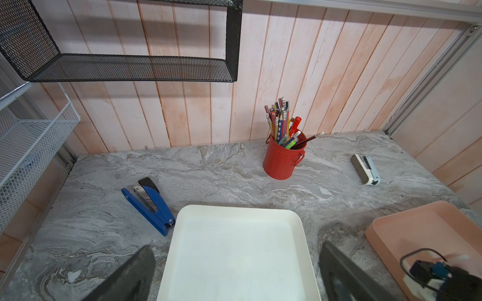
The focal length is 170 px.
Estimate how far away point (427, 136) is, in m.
0.606
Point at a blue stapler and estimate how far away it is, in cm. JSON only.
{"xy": [151, 206], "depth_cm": 37.7}
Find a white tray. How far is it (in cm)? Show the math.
Location: (238, 255)
Endpoints: (168, 252), (308, 252)
Size in pixels = 308 − 168 = 140 px
Physical size ≈ 27.1 cm
Depth = focal length × physical size ÷ size in pixels = 170 × 27.1 ÷ 140 = 32.9 cm
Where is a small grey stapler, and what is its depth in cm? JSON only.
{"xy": [364, 165], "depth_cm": 50.5}
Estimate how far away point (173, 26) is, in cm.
36.5
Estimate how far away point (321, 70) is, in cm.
50.0
